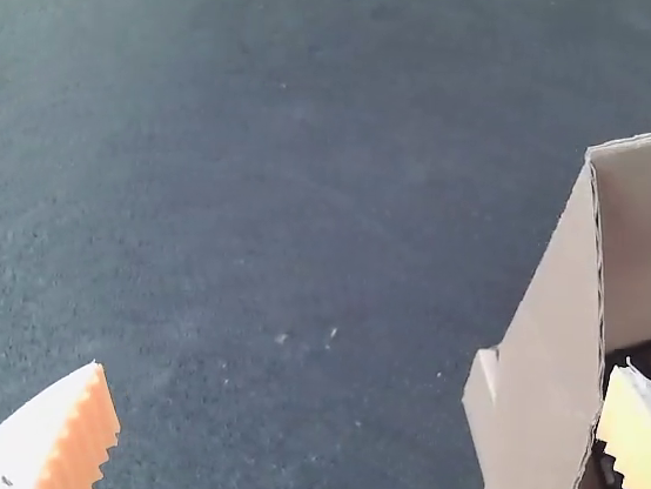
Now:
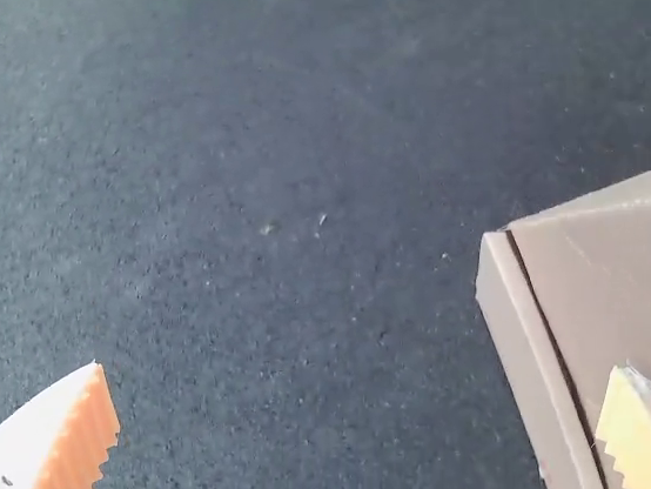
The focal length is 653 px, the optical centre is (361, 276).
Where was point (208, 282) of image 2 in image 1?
[227, 380]
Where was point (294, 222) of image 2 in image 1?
[309, 333]
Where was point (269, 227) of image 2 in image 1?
[284, 335]
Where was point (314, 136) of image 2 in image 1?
[330, 254]
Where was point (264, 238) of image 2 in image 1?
[280, 345]
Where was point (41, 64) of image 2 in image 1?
[64, 138]
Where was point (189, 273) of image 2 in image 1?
[209, 370]
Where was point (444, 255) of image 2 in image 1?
[439, 374]
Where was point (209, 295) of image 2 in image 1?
[228, 392]
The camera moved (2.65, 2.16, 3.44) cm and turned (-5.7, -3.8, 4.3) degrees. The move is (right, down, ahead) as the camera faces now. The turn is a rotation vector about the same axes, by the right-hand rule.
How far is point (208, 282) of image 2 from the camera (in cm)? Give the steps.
Same point in image 1: (227, 380)
Lens distortion: small
Corrected for the turn = (227, 380) rotated by (5.7, 3.8, -4.3) degrees = (278, 321)
Disparity in x = 278 - 208 = 70 px
Pixels from centre = 278 - 361 = -83 px
Depth = (focal length × move right - pixels from centre × move ahead) / disparity = (653 × 2.65 - (-83) × 3.44) / 70 = (1730.45 - (-285.52)) / 70 = 2015.97 / 70 = 28.8 cm
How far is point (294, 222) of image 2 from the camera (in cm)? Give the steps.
Same point in image 1: (309, 333)
Lens distortion: small
Corrected for the turn = (309, 333) rotated by (5.7, 3.8, -4.3) degrees = (354, 270)
Disparity in x = 354 - 294 = 60 px
Pixels from centre = 354 - 361 = -7 px
Depth = (focal length × move right - pixels from centre × move ahead) / disparity = (653 × 2.65 - (-7) × 3.44) / 60 = (1730.45 - (-24.08)) / 60 = 1754.53 / 60 = 29.2 cm
